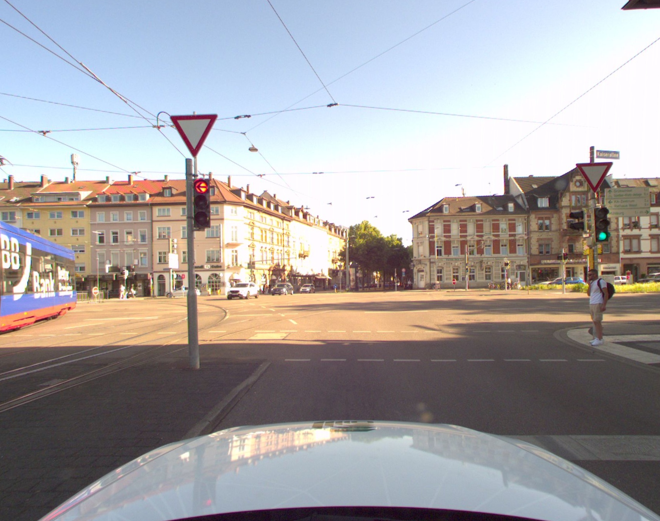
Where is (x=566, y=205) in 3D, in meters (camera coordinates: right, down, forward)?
(35.74, -8.06, 56.19)

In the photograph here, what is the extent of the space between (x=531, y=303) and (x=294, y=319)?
44.4 ft

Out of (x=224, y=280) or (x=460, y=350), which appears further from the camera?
(x=224, y=280)

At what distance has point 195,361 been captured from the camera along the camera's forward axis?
6336 millimetres

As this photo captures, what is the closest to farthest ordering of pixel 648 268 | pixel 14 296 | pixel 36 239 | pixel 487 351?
1. pixel 487 351
2. pixel 14 296
3. pixel 36 239
4. pixel 648 268

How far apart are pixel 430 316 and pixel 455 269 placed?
4592 cm

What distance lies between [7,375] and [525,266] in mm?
61849

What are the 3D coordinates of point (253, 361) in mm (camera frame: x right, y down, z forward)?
(-1405, 1850, 6897)

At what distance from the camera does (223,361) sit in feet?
22.3

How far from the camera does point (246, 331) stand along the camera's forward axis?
10.7 metres

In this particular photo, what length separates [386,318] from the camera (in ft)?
45.4

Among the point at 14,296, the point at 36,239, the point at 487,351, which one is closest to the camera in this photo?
the point at 487,351

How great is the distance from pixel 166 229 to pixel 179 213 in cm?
324

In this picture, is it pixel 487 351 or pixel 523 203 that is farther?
pixel 523 203

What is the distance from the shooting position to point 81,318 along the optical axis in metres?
16.5

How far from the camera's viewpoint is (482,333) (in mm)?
10036

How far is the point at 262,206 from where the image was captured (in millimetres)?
69656

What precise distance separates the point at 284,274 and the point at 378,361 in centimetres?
6779

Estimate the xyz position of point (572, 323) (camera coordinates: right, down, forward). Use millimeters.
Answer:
(7855, 2015, 11845)

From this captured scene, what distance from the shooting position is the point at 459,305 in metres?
19.4

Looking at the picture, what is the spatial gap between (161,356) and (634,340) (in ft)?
33.4

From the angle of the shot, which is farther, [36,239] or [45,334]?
[36,239]

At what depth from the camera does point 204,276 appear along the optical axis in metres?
58.5
